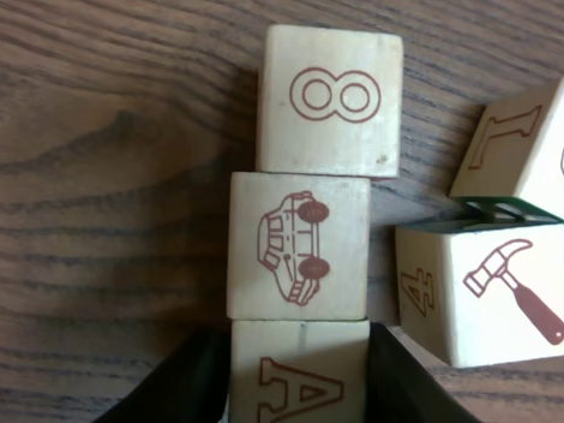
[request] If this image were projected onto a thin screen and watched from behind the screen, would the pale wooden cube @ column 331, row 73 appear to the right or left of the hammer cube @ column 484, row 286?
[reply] Right.
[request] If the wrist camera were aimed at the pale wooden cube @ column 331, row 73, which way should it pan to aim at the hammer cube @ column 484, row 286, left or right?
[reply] Right.
